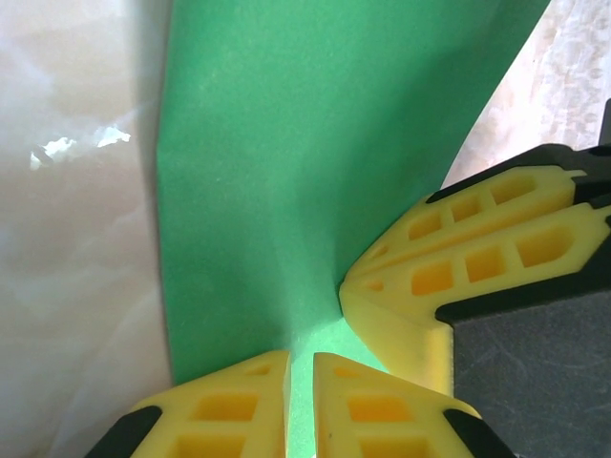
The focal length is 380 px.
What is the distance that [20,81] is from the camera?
5.0cm

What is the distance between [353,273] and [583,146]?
1.066 feet

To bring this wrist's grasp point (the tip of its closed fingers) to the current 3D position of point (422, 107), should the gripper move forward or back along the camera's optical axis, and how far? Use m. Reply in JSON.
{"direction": "forward", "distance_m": 0.024}

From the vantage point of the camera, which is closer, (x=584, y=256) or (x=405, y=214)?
(x=584, y=256)

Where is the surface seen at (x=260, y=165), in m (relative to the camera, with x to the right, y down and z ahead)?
(-0.008, -0.014, 0.079)

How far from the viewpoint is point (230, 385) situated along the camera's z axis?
0.238ft

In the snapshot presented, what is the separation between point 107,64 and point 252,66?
0.03m

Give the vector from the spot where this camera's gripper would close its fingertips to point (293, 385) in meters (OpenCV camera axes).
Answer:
(-0.002, 0.007, 0.007)

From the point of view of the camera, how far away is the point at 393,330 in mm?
83

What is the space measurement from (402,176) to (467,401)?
68mm

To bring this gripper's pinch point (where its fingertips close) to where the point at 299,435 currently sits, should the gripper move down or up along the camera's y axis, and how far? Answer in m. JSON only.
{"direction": "down", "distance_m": 0.023}

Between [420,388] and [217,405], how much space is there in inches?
1.55

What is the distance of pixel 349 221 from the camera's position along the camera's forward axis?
0.10 meters

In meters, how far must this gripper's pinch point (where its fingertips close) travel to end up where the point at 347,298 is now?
0.02

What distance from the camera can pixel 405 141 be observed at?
116 millimetres

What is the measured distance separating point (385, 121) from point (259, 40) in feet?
0.15

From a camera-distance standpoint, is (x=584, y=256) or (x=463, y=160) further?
(x=463, y=160)

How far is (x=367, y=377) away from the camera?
0.250 feet

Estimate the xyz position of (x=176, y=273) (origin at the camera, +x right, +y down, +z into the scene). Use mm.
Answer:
(-23, 8, 71)

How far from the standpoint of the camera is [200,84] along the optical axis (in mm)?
67

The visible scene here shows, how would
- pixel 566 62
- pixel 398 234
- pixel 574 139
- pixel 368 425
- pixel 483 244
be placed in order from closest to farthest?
pixel 368 425, pixel 483 244, pixel 398 234, pixel 566 62, pixel 574 139

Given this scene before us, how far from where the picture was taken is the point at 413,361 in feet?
0.26

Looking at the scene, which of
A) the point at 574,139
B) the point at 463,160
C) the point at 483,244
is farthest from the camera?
the point at 574,139

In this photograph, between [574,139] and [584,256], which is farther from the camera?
[574,139]

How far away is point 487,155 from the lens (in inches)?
6.68

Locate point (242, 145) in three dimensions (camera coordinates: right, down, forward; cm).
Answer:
(-1.1, -1.7, 7.6)
